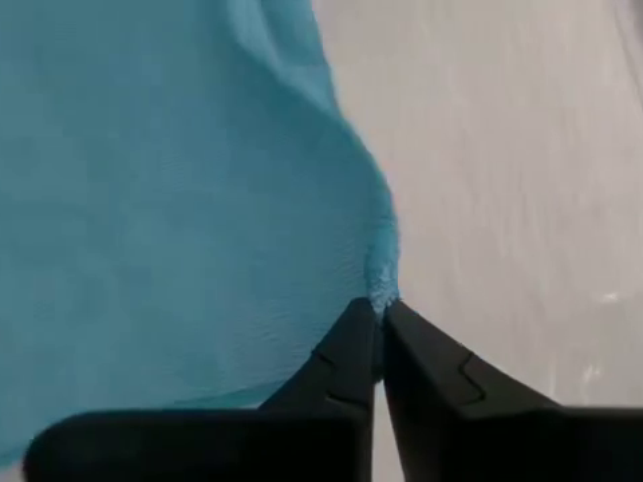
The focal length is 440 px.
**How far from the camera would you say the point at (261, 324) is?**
18.7 cm

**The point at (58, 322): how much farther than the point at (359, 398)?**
11.3 cm

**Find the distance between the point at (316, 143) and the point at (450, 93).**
9.2 cm

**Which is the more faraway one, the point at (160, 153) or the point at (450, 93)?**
the point at (450, 93)

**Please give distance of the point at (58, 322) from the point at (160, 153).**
8.1 cm

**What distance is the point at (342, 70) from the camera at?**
23.2 cm

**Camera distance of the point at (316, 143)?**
21.2 cm

